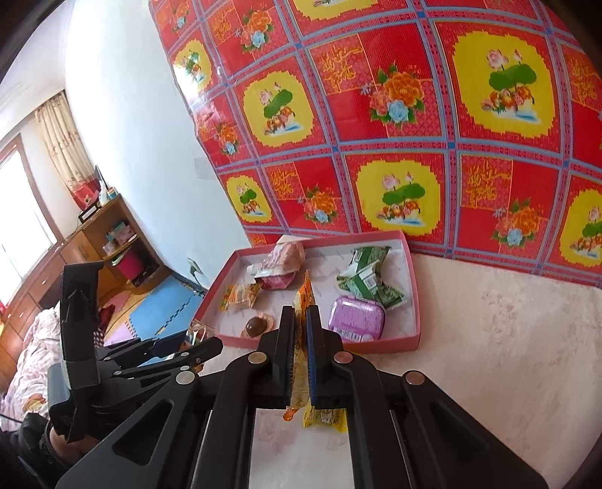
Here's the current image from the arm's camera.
Question: Would you say point 326,280 is behind point 198,386, depth-wise, from the camera's view? Return JSON.
Answer: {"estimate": true}

Question: the depth at point 225,145, in m? A rough figure will do. Return JSON.
Answer: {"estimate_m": 0.38}

Question: Could you estimate how far point 437,198 is from the camera, in m? A rough figure will do. Return JSON.
Answer: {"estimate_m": 0.24}

